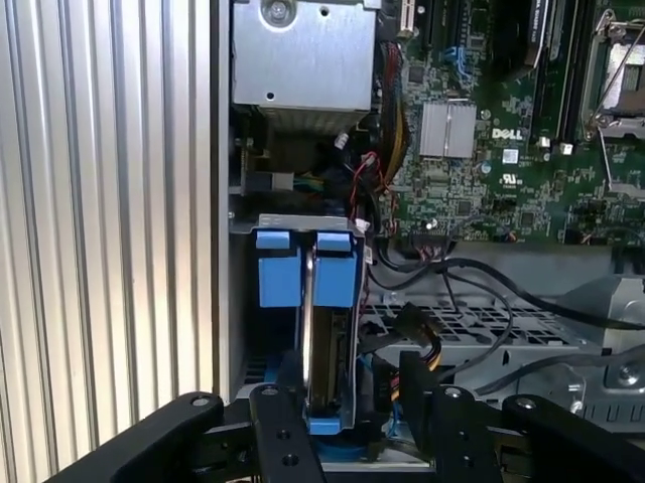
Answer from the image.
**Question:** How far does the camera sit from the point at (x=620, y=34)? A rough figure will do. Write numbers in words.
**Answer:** Thirty-two centimetres.

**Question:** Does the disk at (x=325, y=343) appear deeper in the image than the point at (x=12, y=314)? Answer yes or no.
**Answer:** No.

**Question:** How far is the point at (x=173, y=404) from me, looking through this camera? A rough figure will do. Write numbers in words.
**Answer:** Ten centimetres.

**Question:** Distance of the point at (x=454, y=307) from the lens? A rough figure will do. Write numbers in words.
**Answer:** Thirty-six centimetres.

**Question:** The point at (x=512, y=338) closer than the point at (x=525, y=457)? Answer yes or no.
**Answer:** No.

